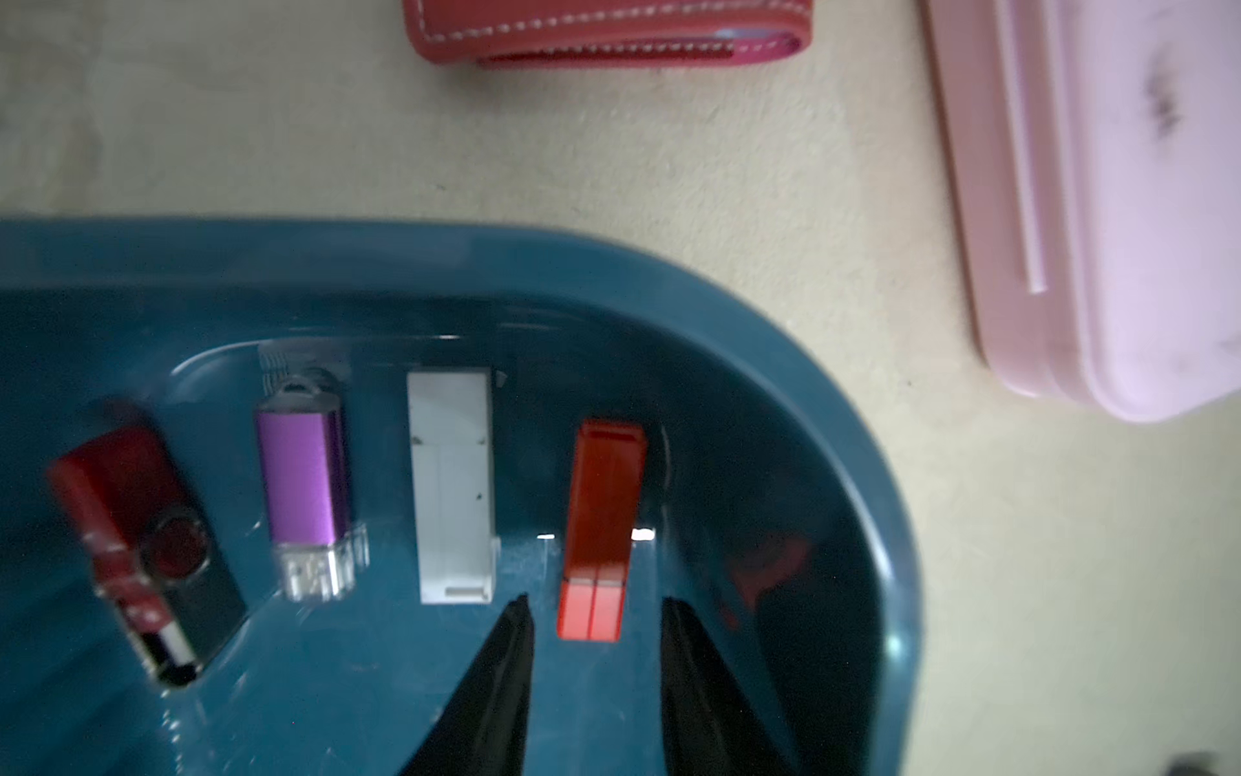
Input: How wide is the red usb flash drive where the fingers would close on it?
Output: about 0.6 inches
Input: Please estimate the real-world length of the red usb flash drive, taking its longest visible dimension.
Output: about 2.1 inches
